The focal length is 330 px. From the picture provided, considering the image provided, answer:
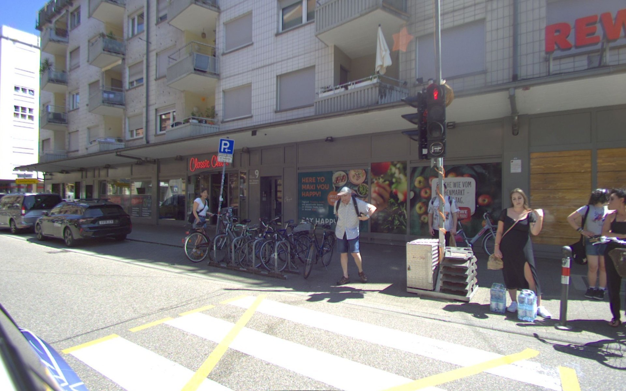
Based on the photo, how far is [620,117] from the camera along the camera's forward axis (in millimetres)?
6866

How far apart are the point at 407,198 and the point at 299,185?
3949 mm

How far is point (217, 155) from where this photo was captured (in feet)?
46.8

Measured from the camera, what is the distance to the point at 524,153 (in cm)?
776

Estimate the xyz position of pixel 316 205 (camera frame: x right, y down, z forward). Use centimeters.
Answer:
(29, 38, 1133)

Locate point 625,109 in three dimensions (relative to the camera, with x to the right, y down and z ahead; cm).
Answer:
(669, -173, 685)

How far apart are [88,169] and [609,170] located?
26.3 meters

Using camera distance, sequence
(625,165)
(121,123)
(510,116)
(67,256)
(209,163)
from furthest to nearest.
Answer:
1. (121,123)
2. (209,163)
3. (67,256)
4. (510,116)
5. (625,165)

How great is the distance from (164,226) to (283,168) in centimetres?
810

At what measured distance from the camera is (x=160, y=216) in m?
16.8

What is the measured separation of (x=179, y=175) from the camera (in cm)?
1610

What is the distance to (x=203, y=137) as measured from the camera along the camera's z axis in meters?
11.8

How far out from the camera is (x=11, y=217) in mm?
14878

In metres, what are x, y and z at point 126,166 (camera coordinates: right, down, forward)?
(-10.78, -1.60, 19.36)

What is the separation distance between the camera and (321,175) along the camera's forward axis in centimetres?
1118

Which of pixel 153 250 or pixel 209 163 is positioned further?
pixel 209 163

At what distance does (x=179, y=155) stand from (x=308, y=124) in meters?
8.58

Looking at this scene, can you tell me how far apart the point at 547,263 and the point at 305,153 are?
755 cm

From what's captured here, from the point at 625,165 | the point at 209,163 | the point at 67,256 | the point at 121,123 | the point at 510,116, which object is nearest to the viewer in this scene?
the point at 625,165

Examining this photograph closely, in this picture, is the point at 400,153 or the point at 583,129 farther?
the point at 400,153

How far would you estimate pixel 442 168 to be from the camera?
29.3 feet

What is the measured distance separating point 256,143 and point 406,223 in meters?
6.27

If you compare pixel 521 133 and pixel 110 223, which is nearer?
pixel 521 133
